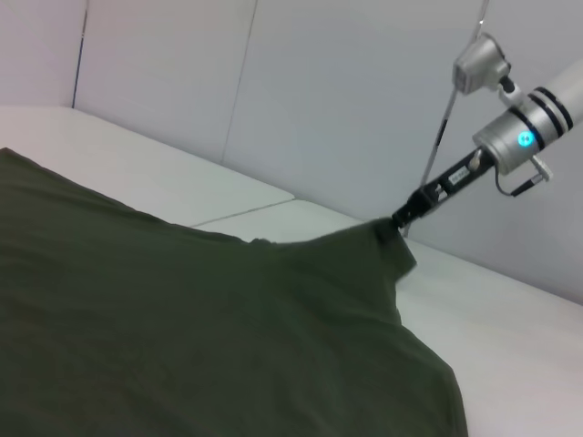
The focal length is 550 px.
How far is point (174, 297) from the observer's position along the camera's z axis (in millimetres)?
505

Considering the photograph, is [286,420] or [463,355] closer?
[286,420]

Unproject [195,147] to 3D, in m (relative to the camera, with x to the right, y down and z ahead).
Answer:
(-0.171, -0.143, 1.056)

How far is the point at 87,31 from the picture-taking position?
111.3 centimetres

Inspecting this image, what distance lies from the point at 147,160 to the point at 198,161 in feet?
0.361

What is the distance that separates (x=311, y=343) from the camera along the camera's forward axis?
0.484m

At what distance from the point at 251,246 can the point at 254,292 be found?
12.3 cm

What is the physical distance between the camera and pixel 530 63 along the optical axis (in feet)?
2.542

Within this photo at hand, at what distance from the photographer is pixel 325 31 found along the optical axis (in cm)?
90.0

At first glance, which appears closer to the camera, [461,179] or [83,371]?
[83,371]

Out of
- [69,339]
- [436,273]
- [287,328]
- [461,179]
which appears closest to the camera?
[69,339]

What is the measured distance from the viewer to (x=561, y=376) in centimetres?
55.4

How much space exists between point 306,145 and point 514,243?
0.365 metres

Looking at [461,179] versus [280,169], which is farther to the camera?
[280,169]

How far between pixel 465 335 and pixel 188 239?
0.322m

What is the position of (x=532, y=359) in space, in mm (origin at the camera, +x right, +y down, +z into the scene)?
(255, 142, 578)

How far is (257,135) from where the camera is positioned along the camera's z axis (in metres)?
0.992

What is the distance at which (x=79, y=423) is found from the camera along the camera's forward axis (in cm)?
33.0

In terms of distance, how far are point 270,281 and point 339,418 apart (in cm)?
19.7

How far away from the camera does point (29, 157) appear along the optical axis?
30.73 inches

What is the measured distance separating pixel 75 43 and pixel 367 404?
970mm

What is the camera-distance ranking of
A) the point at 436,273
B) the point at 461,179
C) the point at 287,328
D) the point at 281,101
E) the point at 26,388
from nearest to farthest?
1. the point at 26,388
2. the point at 287,328
3. the point at 461,179
4. the point at 436,273
5. the point at 281,101

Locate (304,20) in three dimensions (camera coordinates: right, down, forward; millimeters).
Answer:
(32, -330, 913)
